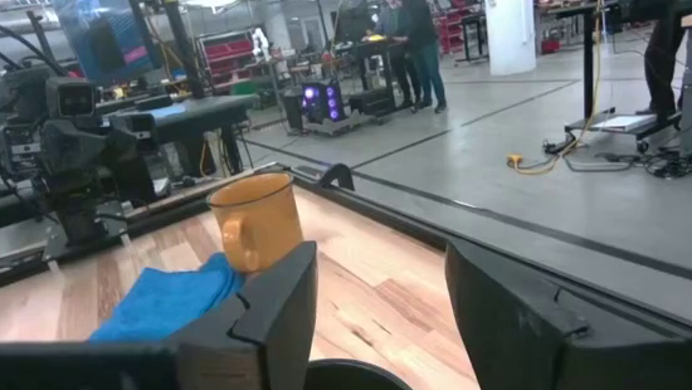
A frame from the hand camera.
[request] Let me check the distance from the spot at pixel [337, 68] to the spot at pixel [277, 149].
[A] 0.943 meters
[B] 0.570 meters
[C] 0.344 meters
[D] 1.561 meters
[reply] D
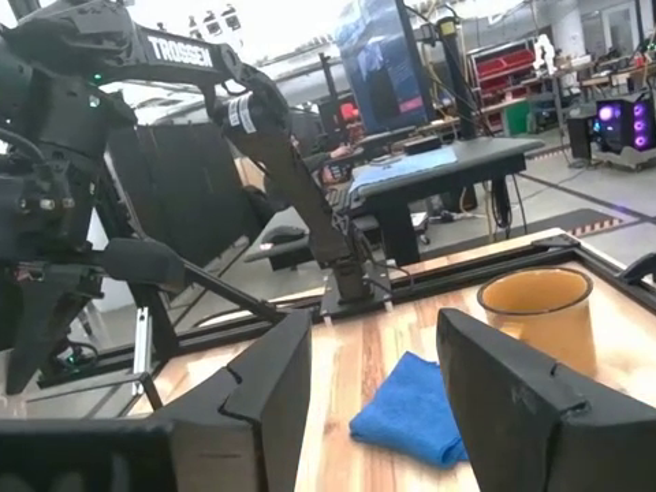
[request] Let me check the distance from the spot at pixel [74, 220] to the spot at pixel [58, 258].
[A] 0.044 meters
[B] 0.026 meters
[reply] B
